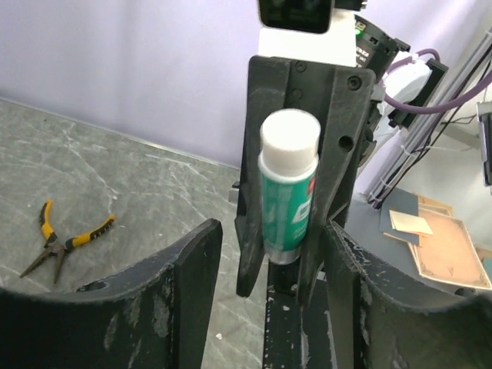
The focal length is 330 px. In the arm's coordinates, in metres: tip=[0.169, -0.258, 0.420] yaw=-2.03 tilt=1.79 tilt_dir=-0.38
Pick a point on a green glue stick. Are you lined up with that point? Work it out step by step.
Green glue stick: pixel (289, 127)
Going straight down, the gripper lands at: (267, 235)
Error right in the image ~ -0.011 m, ignoring height (the point only appears right of the landing spot because of the viewpoint)
Error up in the image ~ -0.014 m, ignoring height (the point only appears above the landing spot because of the viewpoint)
Image right, in the arm's axes = (cos(yaw), sin(yaw)) = (cos(-2.03), sin(-2.03)) = (-0.443, -0.896)
Image up, in the arm's axes = (-sin(yaw), cos(yaw)) = (0.896, -0.443)
Move = error right * image right + error up * image up = -0.011 * (-0.443, -0.896) + (-0.014) * (0.896, -0.443) = (-0.008, 0.016) m
Target = tip + move = (0.169, -0.258) + (-0.008, 0.016) = (0.161, -0.242) m
Distance to move = sqrt((-0.008)**2 + 0.016**2) = 0.018 m
Lined up (within 0.02 m)? 0.018 < 0.02, so yes
